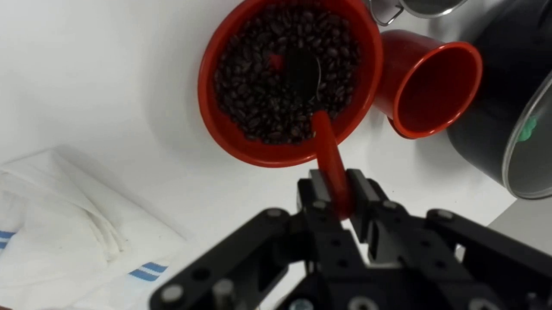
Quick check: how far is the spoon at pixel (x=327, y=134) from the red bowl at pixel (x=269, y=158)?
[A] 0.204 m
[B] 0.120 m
B
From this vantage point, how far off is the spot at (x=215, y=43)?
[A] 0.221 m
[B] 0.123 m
A
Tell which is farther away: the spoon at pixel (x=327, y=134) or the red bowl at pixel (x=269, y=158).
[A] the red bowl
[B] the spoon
A
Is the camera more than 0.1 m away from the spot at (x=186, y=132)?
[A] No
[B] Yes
B
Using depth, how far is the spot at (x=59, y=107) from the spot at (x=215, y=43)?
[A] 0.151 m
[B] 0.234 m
A
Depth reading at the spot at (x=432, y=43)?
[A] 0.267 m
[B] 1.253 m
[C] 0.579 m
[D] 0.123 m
A
